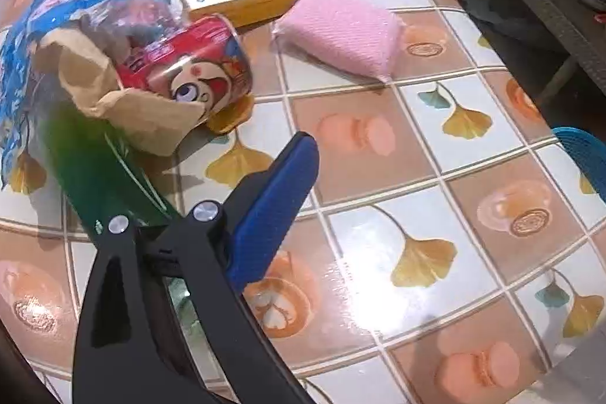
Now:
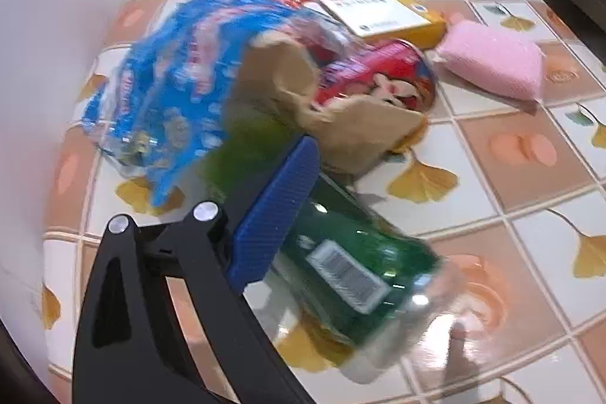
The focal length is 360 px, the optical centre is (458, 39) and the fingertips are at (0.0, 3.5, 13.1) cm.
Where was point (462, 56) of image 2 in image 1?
[302, 28]
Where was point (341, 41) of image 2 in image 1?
[166, 18]
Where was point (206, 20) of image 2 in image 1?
[39, 7]
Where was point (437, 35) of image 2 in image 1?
[288, 2]
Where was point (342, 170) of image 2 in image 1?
[151, 153]
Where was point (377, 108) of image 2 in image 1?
[150, 101]
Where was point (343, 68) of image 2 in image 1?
[154, 49]
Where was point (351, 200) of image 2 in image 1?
[142, 188]
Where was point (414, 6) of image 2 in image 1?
out of view
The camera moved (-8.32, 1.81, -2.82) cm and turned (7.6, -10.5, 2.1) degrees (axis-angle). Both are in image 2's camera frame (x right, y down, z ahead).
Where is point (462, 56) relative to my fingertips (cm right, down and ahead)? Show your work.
In image 1: (302, 28)
Lens distortion: too large to triangulate
Depth ~ 33.3 cm
Right of the camera = (x - centre x) * depth / focal length = (462 - 458) * 33.3 / 360 = 0.4 cm
Down from the camera = (y - centre y) * depth / focal length = (56 - 39) * 33.3 / 360 = 1.6 cm
Offset = (right, down, depth) - fingertips = (0.4, 1.6, 33.3) - (0.0, 3.5, 13.1) = (0.4, -1.9, 20.2) cm
Would closing now pinch that exact spot? no
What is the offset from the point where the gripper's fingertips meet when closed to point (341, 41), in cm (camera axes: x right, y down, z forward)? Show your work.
In image 1: (166, 18)
Lens distortion: too large to triangulate
Depth ~ 23.4 cm
Right of the camera ~ -7.9 cm
Down from the camera ~ 0.1 cm
Offset = (right, down, depth) - fingertips = (-7.9, 0.1, 23.4) - (0.0, 3.5, 13.1) = (-7.9, -3.4, 10.3) cm
Would closing now pinch that exact spot? no
